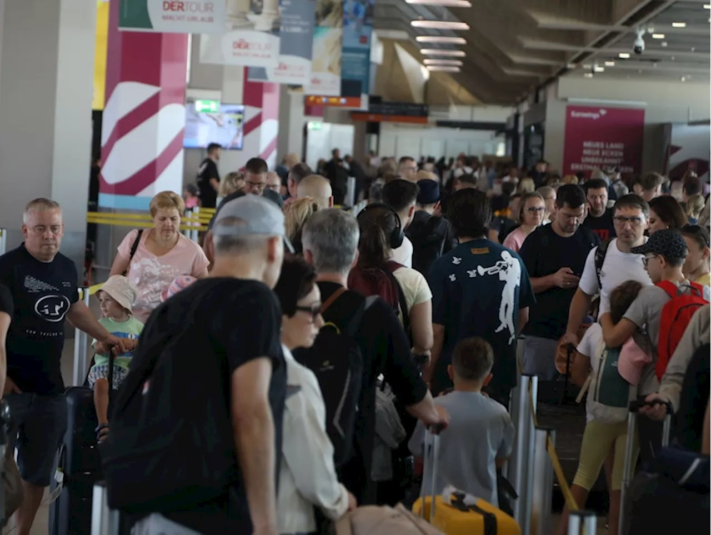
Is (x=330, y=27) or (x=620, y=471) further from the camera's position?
(x=330, y=27)

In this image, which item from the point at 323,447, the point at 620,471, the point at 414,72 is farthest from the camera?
the point at 414,72

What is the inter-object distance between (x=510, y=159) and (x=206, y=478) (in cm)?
4045

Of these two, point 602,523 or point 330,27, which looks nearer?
point 602,523

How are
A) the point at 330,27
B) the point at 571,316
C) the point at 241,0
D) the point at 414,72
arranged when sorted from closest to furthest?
the point at 571,316 → the point at 241,0 → the point at 330,27 → the point at 414,72

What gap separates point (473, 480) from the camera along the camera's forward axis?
15.2ft

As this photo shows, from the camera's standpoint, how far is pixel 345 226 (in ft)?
13.3

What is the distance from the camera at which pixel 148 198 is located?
14.8 m

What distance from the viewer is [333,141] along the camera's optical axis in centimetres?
4866

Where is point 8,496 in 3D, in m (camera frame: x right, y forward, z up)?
(-1.31, 4.31, -0.86)

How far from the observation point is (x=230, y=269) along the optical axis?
307 cm

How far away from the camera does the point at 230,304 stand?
2922 millimetres

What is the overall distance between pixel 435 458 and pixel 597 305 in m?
4.38

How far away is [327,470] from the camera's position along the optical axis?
3.21 m

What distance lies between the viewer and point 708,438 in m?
4.18

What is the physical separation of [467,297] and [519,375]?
457 millimetres

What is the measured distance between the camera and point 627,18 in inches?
732

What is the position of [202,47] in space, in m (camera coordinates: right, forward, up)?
(-2.25, 16.81, 3.23)

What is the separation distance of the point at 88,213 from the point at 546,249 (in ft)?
25.7

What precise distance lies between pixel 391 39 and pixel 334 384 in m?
53.8

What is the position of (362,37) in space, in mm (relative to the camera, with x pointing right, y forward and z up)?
(195, 29703, 5971)

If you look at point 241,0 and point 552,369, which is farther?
point 241,0

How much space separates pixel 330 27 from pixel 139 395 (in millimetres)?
19940
